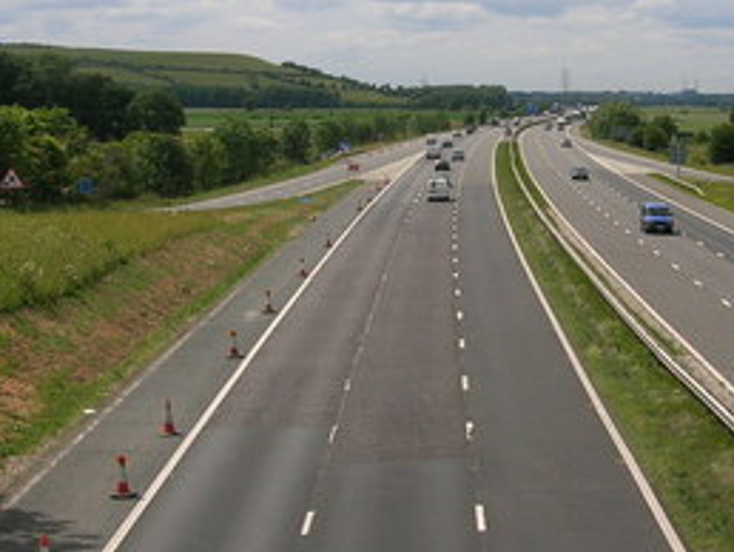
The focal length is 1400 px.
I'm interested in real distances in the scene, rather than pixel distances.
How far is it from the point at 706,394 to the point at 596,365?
5.96m

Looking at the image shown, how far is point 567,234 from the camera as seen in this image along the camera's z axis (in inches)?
2660

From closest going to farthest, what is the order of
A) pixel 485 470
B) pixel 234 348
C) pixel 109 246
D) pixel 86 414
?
pixel 485 470 < pixel 86 414 < pixel 234 348 < pixel 109 246

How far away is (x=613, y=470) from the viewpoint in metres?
25.5

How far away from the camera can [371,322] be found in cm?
4315

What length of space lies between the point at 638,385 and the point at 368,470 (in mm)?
9687

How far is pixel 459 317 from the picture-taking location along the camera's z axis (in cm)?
4408

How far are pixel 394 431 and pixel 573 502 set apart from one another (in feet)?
20.8

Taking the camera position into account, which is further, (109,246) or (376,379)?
(109,246)

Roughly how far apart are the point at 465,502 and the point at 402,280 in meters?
29.5

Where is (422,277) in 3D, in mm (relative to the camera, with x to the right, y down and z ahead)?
(2142, 43, 53616)

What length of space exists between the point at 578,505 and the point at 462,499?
6.50ft

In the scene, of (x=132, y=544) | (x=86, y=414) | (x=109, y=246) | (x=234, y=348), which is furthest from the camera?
(x=109, y=246)

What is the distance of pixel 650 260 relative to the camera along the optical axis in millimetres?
59812

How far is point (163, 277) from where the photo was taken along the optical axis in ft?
164

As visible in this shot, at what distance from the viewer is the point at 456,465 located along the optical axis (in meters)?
26.2

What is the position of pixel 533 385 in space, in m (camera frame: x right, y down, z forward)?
(4.00, 2.62, 33.62)

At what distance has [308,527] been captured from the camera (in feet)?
73.4

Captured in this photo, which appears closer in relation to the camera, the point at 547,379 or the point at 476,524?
the point at 476,524

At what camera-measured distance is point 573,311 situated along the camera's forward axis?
148 ft

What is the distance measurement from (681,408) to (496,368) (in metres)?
6.35

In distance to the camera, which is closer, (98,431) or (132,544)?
(132,544)

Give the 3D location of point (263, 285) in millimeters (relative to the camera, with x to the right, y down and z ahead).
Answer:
(-3850, 353, 52384)
